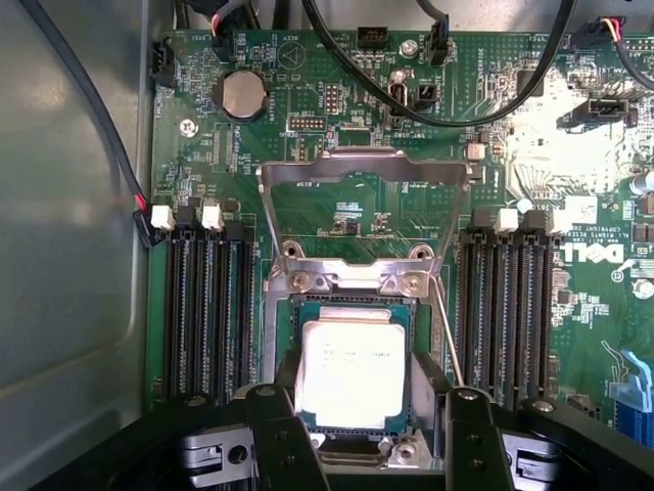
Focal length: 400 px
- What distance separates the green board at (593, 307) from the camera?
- 16.8 cm
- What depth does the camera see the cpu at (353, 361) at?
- 16.4 cm
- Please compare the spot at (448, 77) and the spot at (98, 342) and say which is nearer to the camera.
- the spot at (98, 342)
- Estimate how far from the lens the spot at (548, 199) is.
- 16.9 cm
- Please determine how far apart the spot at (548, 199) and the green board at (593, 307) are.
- 4.9 cm
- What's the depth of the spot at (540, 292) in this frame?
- 16.5 cm
